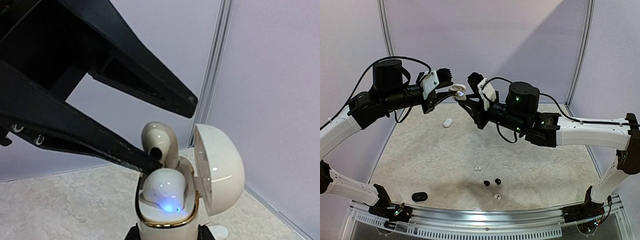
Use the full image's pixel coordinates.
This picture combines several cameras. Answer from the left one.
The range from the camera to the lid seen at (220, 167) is 79 millimeters.
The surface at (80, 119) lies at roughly 80 millimeters from the camera.
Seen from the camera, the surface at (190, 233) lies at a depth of 74 millimeters.
